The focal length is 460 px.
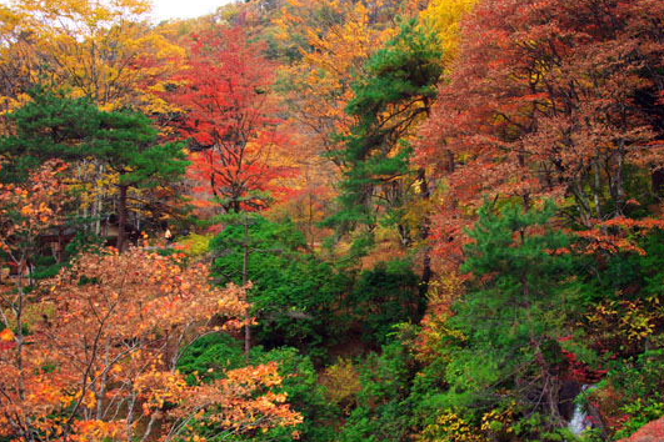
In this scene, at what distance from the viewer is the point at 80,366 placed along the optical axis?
24.2 ft

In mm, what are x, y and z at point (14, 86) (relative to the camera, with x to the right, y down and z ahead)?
(-13079, -5533, 19952)

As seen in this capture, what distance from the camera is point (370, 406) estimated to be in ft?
41.4

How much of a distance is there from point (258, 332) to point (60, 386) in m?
7.94

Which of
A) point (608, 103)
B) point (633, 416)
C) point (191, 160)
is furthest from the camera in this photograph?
point (191, 160)

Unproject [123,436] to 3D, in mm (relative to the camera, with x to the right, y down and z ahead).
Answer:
(-2819, 2928, 6284)

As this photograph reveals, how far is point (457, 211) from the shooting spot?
12.5 m

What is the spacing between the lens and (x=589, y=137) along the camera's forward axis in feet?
31.2

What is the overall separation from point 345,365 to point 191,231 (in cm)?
910

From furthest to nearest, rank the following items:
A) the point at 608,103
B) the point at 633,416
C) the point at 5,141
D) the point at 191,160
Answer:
the point at 191,160 > the point at 5,141 > the point at 608,103 > the point at 633,416

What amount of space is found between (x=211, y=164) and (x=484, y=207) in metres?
14.0

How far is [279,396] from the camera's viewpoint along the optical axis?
23.3 feet

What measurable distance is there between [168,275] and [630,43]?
10101 millimetres

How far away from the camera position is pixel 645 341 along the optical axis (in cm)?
883

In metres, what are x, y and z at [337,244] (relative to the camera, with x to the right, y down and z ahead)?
(0.21, 0.88, 17.14)

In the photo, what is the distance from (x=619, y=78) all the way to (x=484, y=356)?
6.54m

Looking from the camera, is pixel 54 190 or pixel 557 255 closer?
pixel 54 190

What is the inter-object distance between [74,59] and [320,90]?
34.8 ft

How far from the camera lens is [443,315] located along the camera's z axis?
38.4 ft

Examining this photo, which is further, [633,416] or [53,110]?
[53,110]

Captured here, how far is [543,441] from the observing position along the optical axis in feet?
28.8

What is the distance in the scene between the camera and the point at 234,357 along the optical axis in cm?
1219

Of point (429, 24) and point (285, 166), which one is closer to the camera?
point (429, 24)
